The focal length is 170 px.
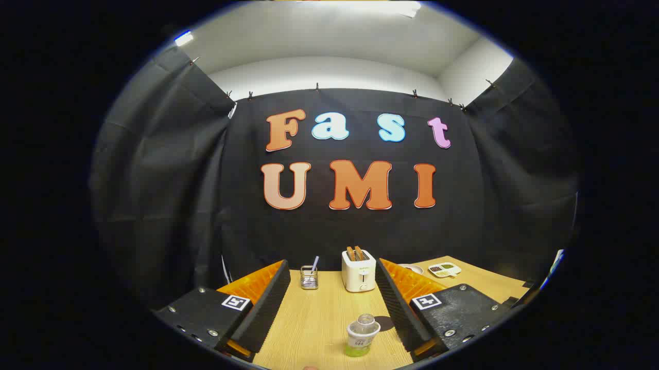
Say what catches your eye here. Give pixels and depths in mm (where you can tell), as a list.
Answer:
- utensil holder (309, 277): 603 mm
- toaster (359, 270): 531 mm
- wooden table (319, 318)
- juice bottle (362, 335)

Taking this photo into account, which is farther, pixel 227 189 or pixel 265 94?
pixel 265 94

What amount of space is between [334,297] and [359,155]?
82.4 cm

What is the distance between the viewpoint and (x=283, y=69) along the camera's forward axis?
115.4 centimetres

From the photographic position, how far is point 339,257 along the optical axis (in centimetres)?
85.0

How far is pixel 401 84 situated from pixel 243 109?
4.616ft

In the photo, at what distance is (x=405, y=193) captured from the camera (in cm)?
92.1

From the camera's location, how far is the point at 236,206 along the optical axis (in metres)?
0.867

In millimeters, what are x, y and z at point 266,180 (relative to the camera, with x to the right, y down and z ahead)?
(-377, -71, 896)

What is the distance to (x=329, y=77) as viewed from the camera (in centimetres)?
114.7

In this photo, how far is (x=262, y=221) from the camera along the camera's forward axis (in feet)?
2.851

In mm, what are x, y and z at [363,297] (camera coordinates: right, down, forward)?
(110, 454, 507)

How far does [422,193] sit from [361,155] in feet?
1.504

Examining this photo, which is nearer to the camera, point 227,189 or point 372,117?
point 227,189

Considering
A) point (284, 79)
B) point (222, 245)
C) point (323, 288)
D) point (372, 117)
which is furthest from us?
point (284, 79)

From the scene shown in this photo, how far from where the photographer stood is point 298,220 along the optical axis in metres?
0.875

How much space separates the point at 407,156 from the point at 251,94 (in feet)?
4.264

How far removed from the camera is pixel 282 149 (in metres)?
0.931
